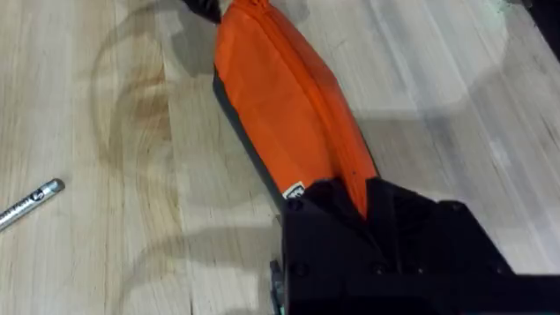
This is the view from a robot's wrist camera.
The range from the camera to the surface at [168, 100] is 30.9 cm.
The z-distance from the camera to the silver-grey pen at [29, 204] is 26.9 cm.
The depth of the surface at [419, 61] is 32.0 cm.
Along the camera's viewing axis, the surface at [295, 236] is 13.2 cm out.
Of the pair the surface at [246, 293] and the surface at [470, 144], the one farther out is the surface at [470, 144].
